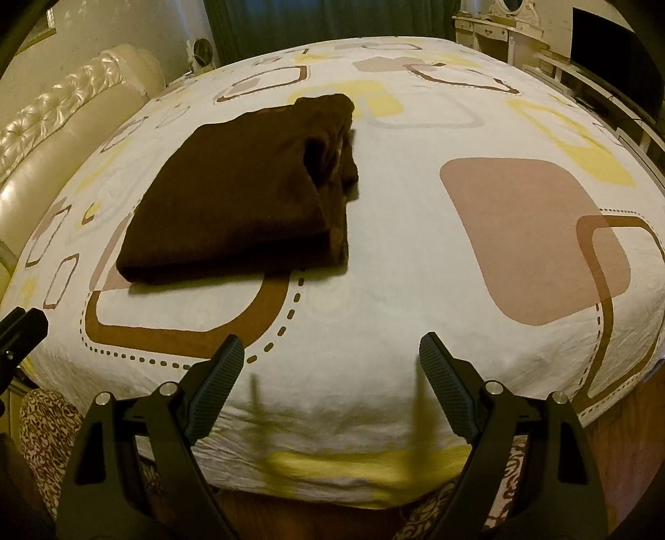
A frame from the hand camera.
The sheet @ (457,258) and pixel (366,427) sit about 0.119 m from each other.
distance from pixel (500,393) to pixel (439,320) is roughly 0.073 m
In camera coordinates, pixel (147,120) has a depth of 0.675 m.
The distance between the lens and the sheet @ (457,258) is 0.156 m.
